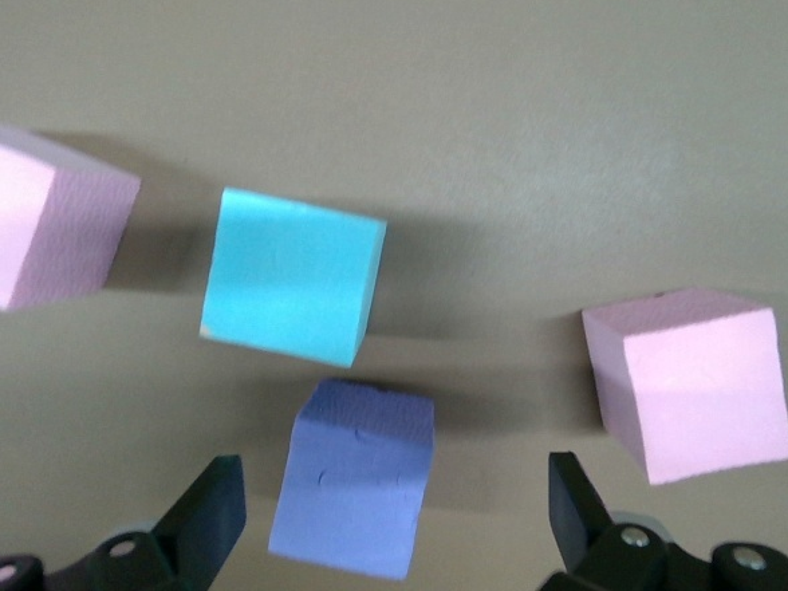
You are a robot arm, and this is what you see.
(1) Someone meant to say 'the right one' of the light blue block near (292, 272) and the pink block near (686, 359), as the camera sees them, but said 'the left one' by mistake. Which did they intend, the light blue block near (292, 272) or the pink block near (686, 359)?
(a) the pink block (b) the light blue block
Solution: a
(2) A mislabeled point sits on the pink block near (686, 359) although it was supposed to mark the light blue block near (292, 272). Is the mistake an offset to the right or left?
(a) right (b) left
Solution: a
